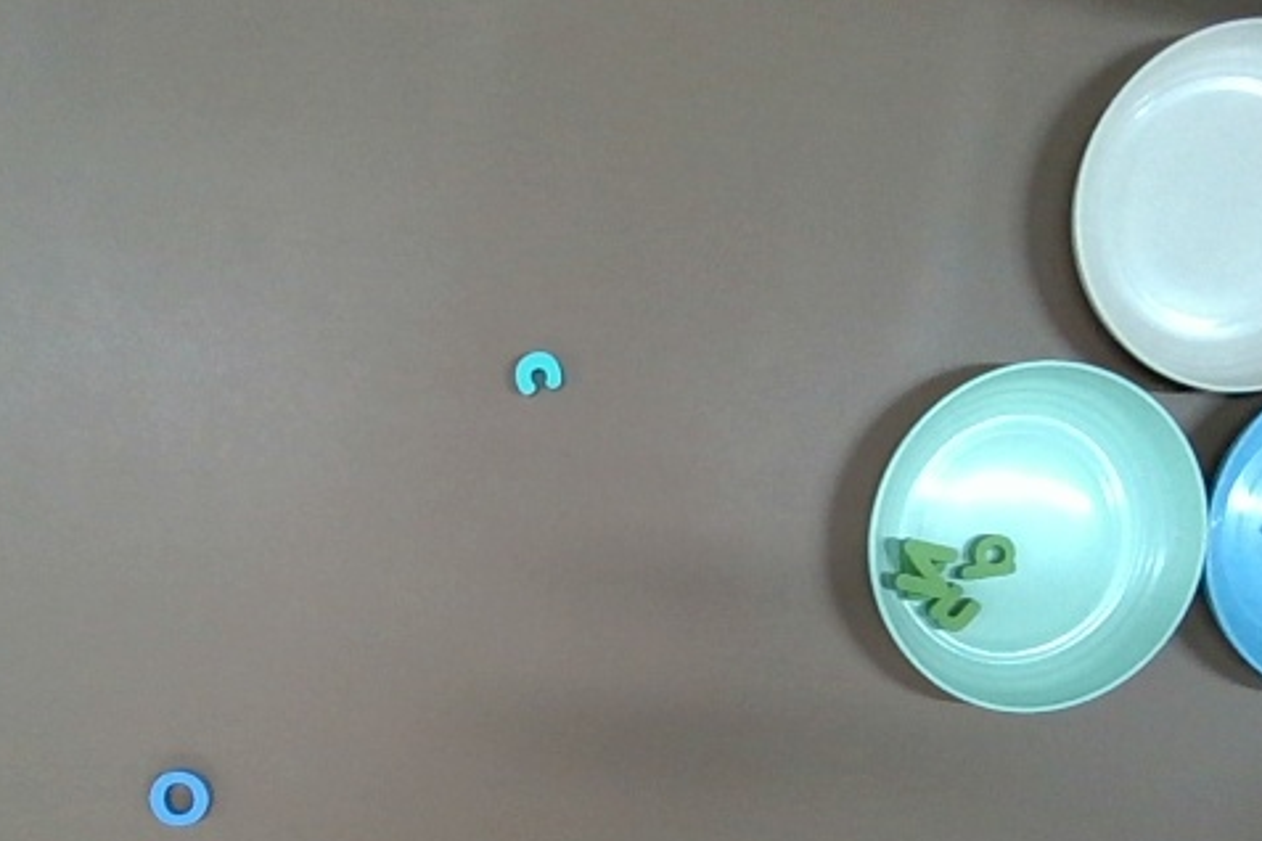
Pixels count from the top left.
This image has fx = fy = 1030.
the green plate - width	189 millimeters
